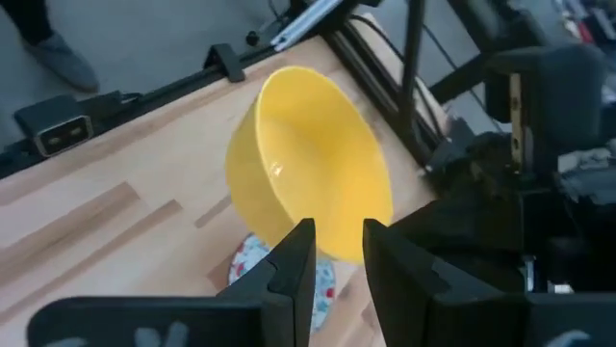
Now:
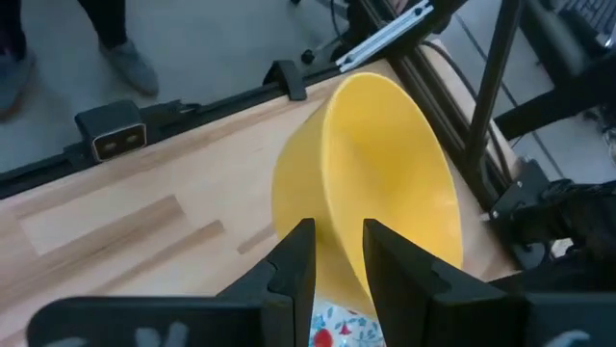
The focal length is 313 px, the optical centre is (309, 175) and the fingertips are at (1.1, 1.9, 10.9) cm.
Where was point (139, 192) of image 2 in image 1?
[90, 182]
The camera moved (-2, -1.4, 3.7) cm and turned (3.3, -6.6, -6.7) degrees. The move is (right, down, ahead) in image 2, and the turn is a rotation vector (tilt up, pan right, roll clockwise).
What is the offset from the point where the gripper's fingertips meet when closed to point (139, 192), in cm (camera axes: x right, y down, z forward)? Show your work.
In image 1: (90, 182)
Lens distortion: small
With the camera's turn undone = (90, 182) rotated by (-3.3, 6.6, 6.7) degrees = (139, 177)
Shift in y = 177 - 192 = -15 px
Pixels from centre = 177 - 175 = 2 px
Depth = (focal length * move down - pixels from centre * move ahead) / shift = (313 * (-1.4) - 2 * 3.7) / (-15) = (-438.2 - 7.4) / (-15) = -445.6 / (-15) = 29.7 cm
Right of the camera: about -16.3 cm
Down from the camera: about 1.7 cm
Offset = (right, down, depth) - fingertips = (-16.3, 1.7, 29.7) - (1.1, 1.9, 10.9) = (-17.4, -0.2, 18.8) cm
Would the fingertips close on that exact spot? no
